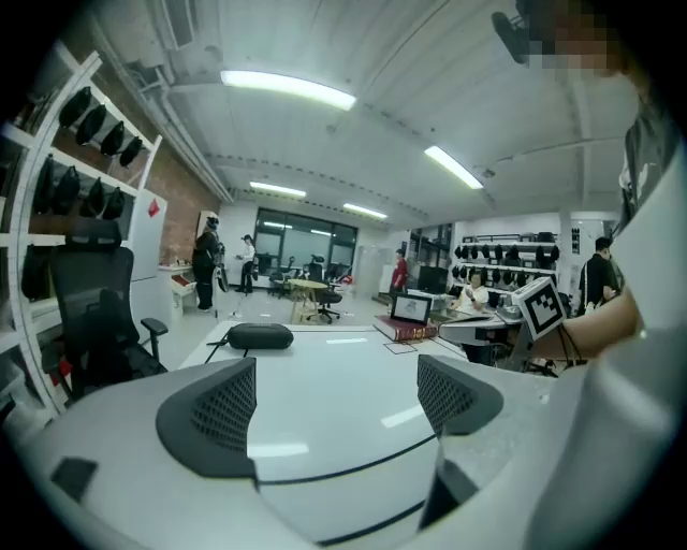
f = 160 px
**What's the distance between the point at (447, 331) and the dark oval case seen at (260, 335) (mm)? Just the number.**
393

**Range to the point at (356, 371) (mm)? Just the number.**
351

**Tell me the distance between the camera and the dark oval case seen at (260, 335). Answer in mm. Just the number.**
357

**For the point at (413, 213) and the point at (286, 390), whose distance to the camera is larger?**
point at (413, 213)

**Compared with the point at (307, 251), is the point at (441, 146) closer to the camera? Yes or no?**
yes

**Depth ordering question: the point at (304, 218) in front of the point at (447, 331) relative to the camera? Yes or no?**
no

